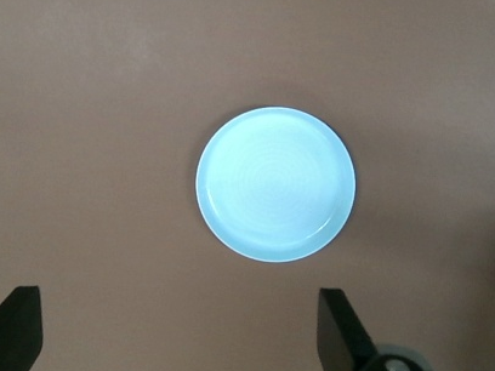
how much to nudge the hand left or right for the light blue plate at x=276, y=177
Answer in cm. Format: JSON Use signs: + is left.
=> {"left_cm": -9.0}
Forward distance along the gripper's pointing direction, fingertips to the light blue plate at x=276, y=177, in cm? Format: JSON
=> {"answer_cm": 40.2}
